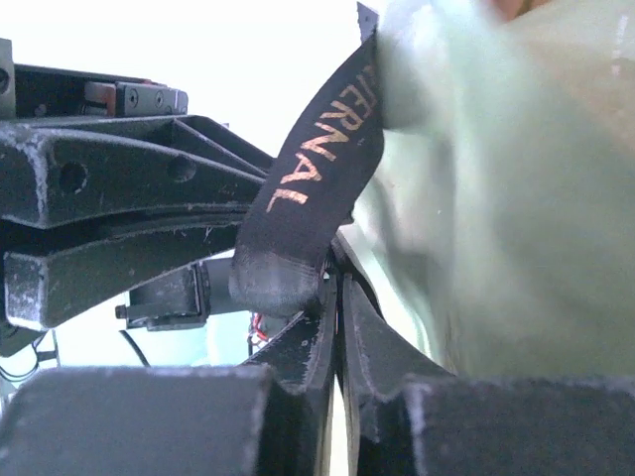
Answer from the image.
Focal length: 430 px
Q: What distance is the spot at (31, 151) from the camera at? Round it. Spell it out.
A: ten centimetres
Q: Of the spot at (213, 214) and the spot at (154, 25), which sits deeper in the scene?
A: the spot at (154, 25)
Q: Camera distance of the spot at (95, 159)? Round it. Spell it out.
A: eleven centimetres
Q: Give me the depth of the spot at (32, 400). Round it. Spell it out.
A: three centimetres
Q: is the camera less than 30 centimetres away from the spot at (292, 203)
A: yes
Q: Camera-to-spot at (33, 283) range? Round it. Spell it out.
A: eleven centimetres
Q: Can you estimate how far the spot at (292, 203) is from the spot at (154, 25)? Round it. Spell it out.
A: fifty-six centimetres
